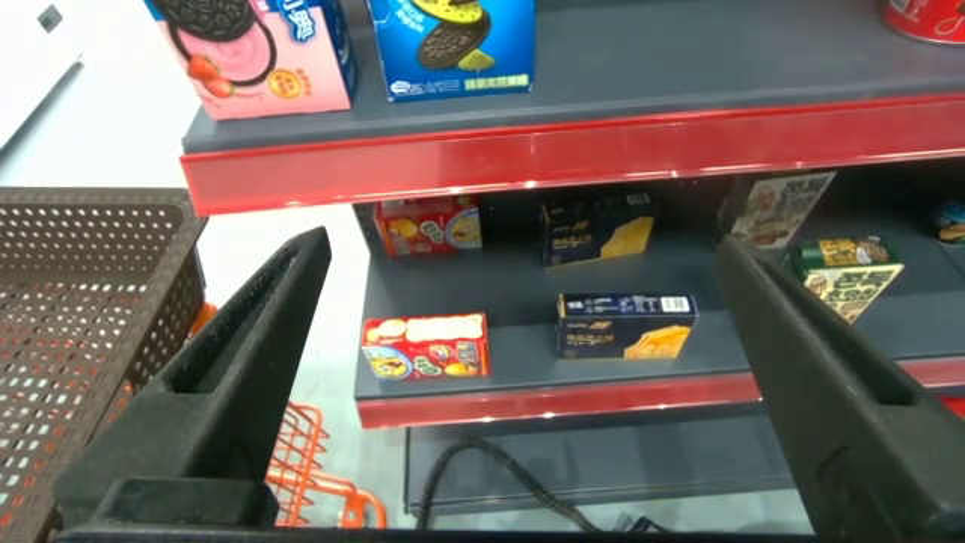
[request] From the image, estimate how long the red box really is. Roughly is fine. Answer in a sentence.
[reply] Based on the photo, the length of the red box is estimated at 17 cm.
[request] Work out how far the red box is from the camera's viewpoint. Roughly is fine. Answer in a sentence.
[reply] Seen from the camera, the red box lies at a depth of 65 cm.
